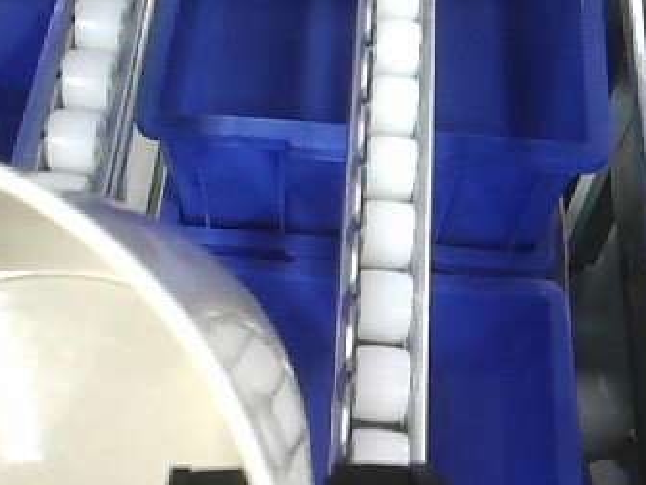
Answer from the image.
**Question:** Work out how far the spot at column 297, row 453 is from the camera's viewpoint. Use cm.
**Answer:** Roughly 11.5 cm.

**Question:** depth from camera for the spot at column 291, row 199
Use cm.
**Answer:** Roughly 80.2 cm.

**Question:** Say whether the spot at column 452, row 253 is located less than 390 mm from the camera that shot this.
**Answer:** No.

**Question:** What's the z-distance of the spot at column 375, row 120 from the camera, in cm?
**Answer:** Roughly 45.9 cm.

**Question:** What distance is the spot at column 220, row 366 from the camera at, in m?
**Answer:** Roughly 0.098 m.

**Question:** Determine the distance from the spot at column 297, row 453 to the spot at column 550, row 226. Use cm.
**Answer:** Roughly 74.4 cm.

